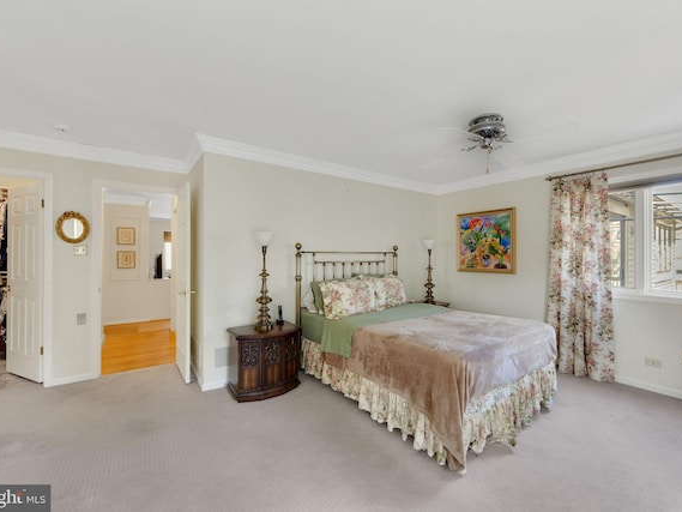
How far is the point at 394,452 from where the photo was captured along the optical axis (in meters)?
2.28

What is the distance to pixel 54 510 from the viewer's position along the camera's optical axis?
179 centimetres

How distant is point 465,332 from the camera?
2.73 m

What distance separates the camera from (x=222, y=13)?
1.64 metres

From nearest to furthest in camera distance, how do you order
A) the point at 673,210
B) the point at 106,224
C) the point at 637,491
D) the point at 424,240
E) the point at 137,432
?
the point at 637,491 → the point at 137,432 → the point at 673,210 → the point at 424,240 → the point at 106,224

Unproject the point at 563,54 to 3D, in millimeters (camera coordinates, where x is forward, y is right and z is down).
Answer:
(1882, 1338, -1206)

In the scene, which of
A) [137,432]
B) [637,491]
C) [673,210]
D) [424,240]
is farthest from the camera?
[424,240]

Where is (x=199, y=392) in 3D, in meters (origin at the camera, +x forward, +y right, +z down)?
(3.31, -1.42, 1.38)

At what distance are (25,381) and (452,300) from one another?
5416mm

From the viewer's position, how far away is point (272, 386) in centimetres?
320

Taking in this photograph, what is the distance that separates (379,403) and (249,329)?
152cm

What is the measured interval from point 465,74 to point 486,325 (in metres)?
2.11

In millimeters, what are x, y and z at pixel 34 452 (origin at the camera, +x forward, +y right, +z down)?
(2313, -2126, 1366)

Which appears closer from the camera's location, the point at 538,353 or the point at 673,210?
the point at 538,353

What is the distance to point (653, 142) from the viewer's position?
310 centimetres

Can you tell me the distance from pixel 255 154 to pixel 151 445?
9.23 ft

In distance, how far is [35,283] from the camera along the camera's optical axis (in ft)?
11.5

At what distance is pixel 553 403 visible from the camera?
295 cm

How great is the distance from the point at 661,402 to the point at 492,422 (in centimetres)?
200

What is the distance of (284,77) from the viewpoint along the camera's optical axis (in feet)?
7.18

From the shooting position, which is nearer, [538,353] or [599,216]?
[538,353]

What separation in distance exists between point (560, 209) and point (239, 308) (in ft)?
12.7

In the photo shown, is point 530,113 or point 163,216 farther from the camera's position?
point 163,216
